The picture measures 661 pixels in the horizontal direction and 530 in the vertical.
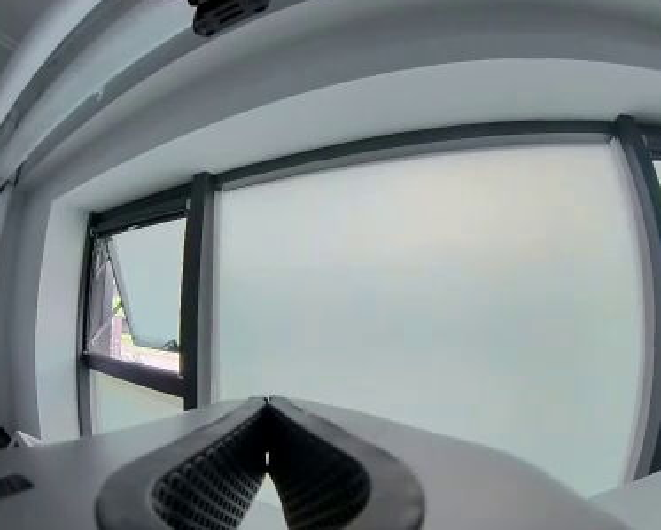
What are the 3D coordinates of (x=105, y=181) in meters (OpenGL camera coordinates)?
(-0.944, 0.366, -0.858)

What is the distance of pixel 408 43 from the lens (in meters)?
0.568

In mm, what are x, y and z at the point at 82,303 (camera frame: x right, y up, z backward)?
(-1323, -226, -1054)

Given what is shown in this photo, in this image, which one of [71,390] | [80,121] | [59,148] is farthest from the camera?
[71,390]

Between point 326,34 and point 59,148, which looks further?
point 59,148

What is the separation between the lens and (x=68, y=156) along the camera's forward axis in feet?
2.985

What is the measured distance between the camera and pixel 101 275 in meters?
1.171

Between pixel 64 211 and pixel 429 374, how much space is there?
1.832 meters

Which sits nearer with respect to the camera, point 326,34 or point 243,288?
point 326,34

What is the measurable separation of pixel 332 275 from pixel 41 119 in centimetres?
129.9

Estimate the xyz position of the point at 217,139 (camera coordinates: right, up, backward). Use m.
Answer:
(-0.349, 0.408, -0.752)

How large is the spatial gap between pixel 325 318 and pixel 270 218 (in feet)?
1.362

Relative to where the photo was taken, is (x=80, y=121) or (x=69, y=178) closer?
(x=80, y=121)

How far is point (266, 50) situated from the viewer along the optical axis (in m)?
0.662

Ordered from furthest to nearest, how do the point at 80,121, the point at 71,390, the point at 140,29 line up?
1. the point at 71,390
2. the point at 80,121
3. the point at 140,29

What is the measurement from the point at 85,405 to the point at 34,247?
0.954 meters

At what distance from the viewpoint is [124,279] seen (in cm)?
125.1

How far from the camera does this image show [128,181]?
0.902 meters

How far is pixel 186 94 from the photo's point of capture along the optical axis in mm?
722

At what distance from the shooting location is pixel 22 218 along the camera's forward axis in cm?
102.6

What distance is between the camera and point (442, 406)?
0.773 m

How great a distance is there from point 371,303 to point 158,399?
1013 mm

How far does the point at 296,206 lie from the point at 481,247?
62.3 cm
